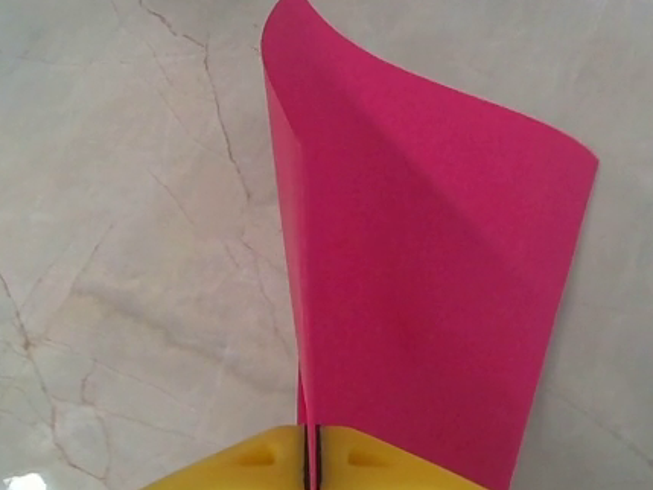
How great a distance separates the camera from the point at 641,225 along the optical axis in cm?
14.9

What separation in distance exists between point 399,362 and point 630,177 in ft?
0.255

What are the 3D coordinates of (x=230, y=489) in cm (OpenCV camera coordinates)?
(-1.1, 2.9, 7.1)

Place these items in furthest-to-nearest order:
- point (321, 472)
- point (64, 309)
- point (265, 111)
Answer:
point (265, 111), point (64, 309), point (321, 472)

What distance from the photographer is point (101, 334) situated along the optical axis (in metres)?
0.147

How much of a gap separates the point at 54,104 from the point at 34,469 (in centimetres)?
10.9

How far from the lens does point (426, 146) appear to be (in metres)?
0.164

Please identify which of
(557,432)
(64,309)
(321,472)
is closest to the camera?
(321,472)

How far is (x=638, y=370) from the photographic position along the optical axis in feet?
0.438

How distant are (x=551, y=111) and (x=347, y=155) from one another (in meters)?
0.058

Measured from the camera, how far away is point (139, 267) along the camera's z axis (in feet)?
0.508

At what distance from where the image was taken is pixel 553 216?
0.151 m

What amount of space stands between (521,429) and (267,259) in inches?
2.81

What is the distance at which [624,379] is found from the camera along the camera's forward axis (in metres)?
0.133

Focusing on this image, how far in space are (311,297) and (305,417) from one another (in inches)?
1.17

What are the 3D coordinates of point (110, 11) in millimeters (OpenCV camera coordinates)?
(-74, -80, 199)

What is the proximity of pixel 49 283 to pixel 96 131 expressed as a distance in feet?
0.162

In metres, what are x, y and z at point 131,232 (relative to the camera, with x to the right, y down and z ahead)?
(-0.053, -0.003, 0.160)

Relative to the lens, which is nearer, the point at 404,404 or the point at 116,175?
the point at 404,404

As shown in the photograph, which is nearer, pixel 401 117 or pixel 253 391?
pixel 253 391

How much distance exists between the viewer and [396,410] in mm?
134

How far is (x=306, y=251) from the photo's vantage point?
0.153 meters

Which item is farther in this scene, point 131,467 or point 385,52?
point 385,52
